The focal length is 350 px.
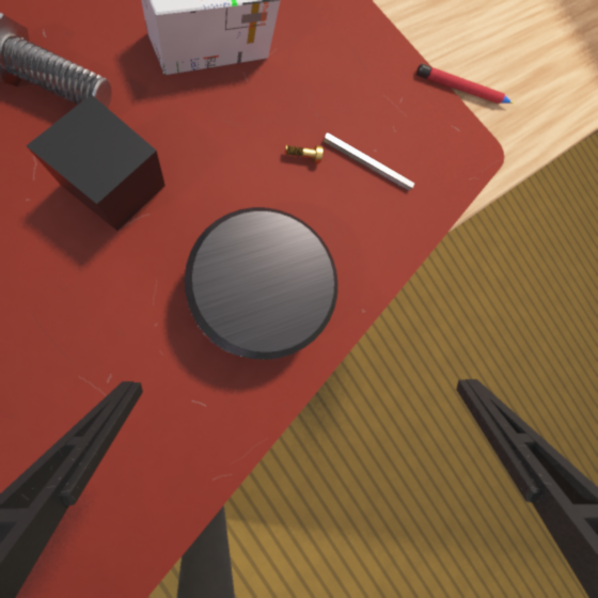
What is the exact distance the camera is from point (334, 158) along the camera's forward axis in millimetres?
248

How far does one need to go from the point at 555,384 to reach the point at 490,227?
0.628m

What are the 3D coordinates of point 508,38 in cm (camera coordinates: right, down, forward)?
(18.9, -23.4, 31.3)

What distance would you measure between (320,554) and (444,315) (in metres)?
0.830

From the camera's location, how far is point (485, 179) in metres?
0.281

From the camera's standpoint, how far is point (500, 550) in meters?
1.131

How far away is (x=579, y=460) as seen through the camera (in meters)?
1.263

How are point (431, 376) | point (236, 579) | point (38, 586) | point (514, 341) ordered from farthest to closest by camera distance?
point (514, 341) → point (431, 376) → point (236, 579) → point (38, 586)

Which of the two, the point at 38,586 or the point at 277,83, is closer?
the point at 38,586

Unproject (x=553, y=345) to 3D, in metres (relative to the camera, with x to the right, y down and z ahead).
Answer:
(0.958, 0.175, 1.306)

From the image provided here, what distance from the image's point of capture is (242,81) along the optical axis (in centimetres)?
23.8

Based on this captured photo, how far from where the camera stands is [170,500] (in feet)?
0.628

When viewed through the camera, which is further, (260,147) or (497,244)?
(497,244)

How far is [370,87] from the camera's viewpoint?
10.42 inches

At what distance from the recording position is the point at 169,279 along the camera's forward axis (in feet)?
0.681

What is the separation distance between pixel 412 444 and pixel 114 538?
108.4cm

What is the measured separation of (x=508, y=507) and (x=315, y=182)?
1.389 meters
